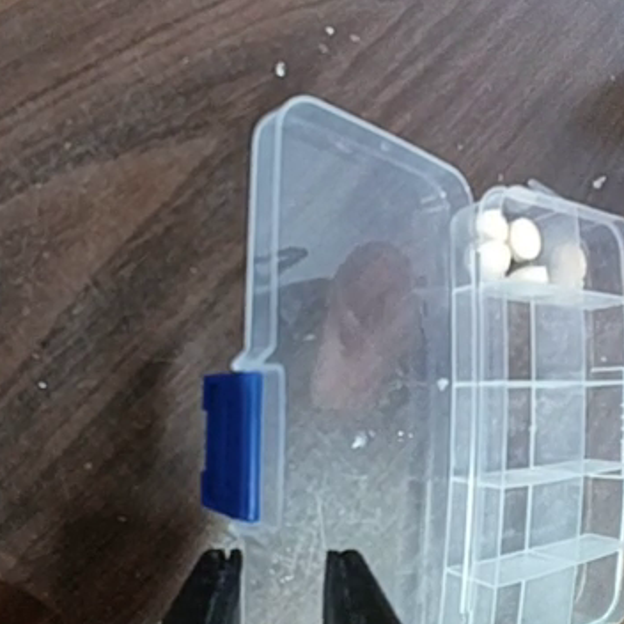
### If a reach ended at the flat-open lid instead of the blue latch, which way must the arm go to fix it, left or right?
Left

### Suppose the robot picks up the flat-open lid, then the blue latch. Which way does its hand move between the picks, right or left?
Left

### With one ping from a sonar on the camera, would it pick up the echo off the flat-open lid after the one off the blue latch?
Yes

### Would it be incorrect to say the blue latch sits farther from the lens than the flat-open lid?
Yes

